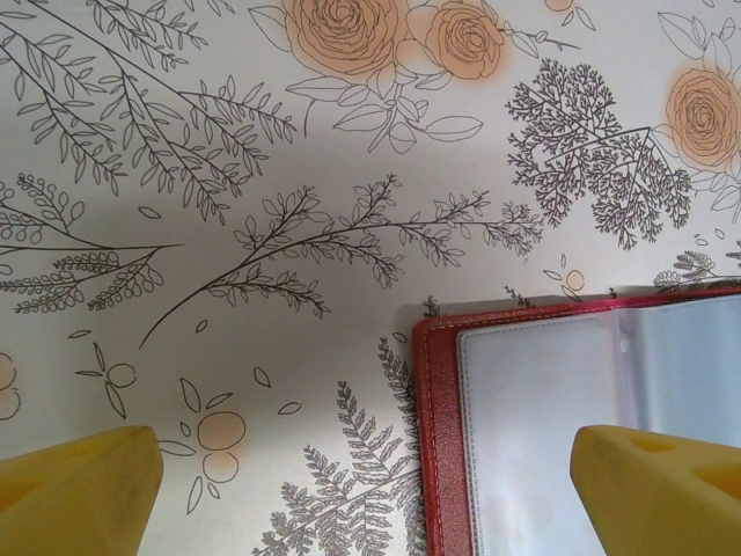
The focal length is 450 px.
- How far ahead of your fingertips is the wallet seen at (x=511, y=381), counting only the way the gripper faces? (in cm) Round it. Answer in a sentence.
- Along where the gripper points, the separation between its tips and the wallet seen at (x=511, y=381) is 5 centimeters.
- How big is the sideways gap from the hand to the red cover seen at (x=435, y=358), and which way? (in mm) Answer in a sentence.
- The side-to-side move that centers the gripper on the red cover seen at (x=435, y=358) is 17 millimeters right.
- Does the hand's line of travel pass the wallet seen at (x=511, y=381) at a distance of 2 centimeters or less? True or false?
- false
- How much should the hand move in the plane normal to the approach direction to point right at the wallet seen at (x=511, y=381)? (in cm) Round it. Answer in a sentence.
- In gripper coordinates, pointing the fingers straight at the wallet seen at (x=511, y=381) calls for a shift of 4 centimeters right and 2 centimeters down.
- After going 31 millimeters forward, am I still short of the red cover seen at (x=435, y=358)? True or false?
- true
